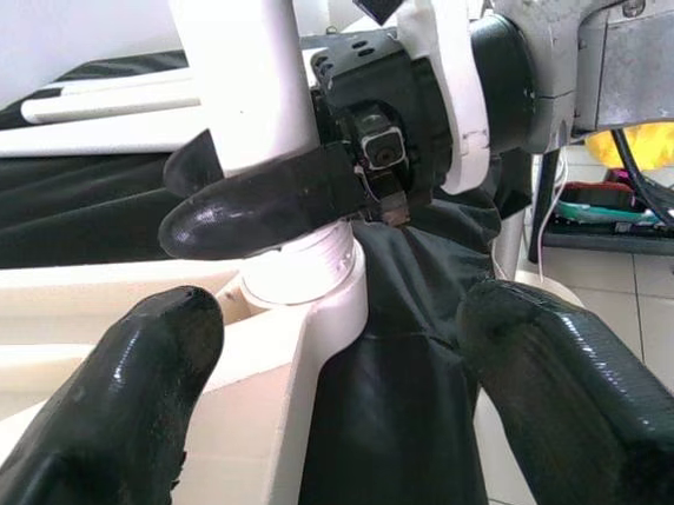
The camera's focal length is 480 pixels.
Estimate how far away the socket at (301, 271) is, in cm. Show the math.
Real size ≈ 5.8 cm
Edge pixels: (246, 296), (355, 248)
Apparent size = √((355 - 246)² + (296 - 248)²) = 119 px
Distance from the camera = focal length · real size / apparent size = 480 · 5.8 / 119 = 23.4 cm
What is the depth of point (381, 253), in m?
0.299
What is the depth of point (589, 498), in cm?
6.3
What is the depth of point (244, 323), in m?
0.223
